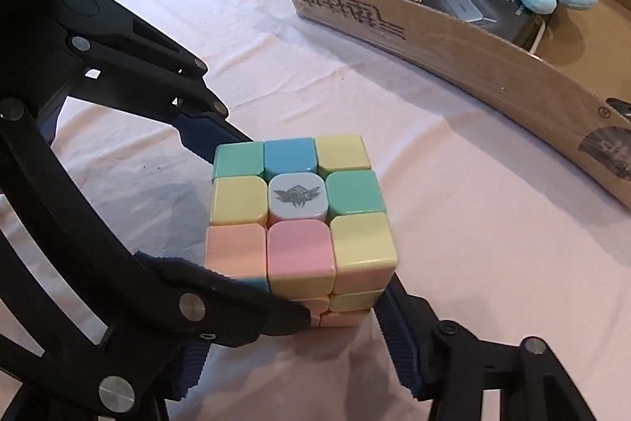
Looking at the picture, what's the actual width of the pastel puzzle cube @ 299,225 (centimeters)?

about 5.5 centimeters

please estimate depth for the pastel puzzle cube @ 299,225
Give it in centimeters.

about 9.4 centimeters

